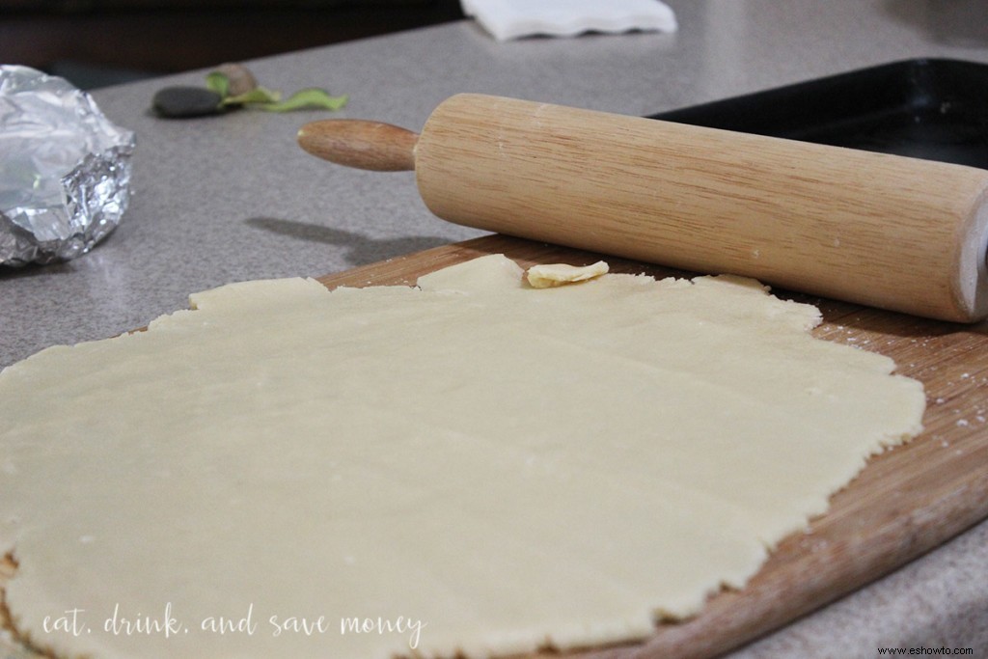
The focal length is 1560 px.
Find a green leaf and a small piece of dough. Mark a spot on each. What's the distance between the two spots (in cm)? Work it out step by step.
Green leaf: at (307, 100), depth ≈ 117.3 cm
Small piece of dough: at (563, 274), depth ≈ 81.9 cm
Gap in the image plane ≈ 22.6 cm
Depth gap = 117.3 - 81.9 = 35.4 cm
Total distance = √(gap in the image plane² + depth gap²) = √(22.6² + 35.4²) = 42.0 cm
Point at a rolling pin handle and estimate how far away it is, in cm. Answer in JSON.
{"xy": [361, 145], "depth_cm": 91.9}
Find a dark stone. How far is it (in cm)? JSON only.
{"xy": [186, 101], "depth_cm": 117.0}
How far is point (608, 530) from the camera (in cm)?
65.9
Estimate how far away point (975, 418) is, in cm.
71.4
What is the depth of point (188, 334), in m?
0.800
